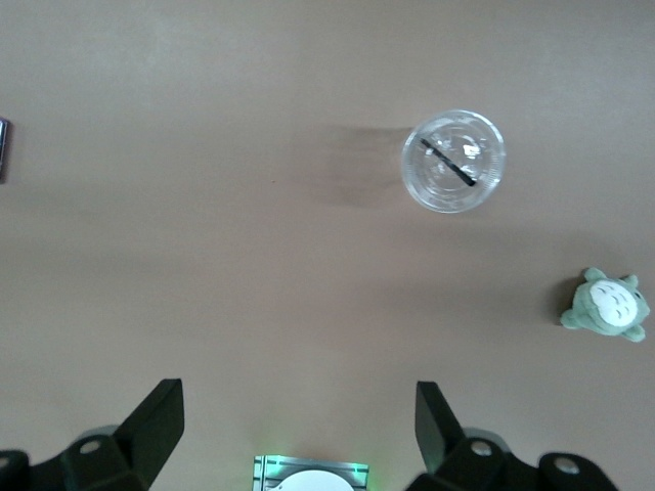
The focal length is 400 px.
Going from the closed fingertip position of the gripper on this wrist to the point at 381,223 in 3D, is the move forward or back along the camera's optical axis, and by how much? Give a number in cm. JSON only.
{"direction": "forward", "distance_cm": 38.2}

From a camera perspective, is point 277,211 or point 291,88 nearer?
point 291,88

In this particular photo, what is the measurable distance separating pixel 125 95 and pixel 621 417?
888 mm

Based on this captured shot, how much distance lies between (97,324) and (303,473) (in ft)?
1.337

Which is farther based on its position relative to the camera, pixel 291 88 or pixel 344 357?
pixel 344 357

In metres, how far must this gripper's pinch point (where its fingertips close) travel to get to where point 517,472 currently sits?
0.086

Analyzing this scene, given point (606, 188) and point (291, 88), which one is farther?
point (606, 188)

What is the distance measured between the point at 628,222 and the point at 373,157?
1.211 ft

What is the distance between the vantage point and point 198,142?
51.2cm

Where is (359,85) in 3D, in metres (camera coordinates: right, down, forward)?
(0.037, -0.201, 0.491)

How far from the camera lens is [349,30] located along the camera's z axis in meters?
0.472

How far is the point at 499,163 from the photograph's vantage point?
1.252 ft

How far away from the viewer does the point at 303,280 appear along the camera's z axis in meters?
0.572

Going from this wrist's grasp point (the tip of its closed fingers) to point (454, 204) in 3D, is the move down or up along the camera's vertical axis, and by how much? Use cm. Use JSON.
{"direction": "up", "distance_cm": 10.3}

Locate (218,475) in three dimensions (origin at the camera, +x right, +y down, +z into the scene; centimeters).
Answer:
(-19.5, 39.9, 68.6)

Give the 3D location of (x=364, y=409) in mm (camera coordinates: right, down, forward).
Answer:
(57, 265, 642)

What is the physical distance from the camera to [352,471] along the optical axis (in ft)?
2.240

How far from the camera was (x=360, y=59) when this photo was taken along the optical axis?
482 mm

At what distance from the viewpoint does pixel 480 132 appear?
1.223 ft

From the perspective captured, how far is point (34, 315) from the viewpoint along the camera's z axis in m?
0.590

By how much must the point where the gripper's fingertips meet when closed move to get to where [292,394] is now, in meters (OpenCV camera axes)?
(-0.050, 0.176, 0.469)

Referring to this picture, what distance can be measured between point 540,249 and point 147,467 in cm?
56.5

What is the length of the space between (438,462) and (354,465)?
64.4 centimetres

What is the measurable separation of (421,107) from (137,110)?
36.0 centimetres

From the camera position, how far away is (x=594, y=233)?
1.801ft
